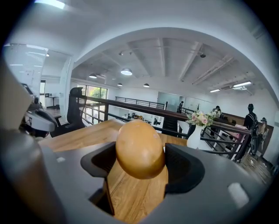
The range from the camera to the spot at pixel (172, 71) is 14ft.
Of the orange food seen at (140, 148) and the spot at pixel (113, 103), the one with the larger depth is the spot at pixel (113, 103).
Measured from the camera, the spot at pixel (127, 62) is 13ft away.
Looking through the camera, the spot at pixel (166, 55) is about 9ft away.
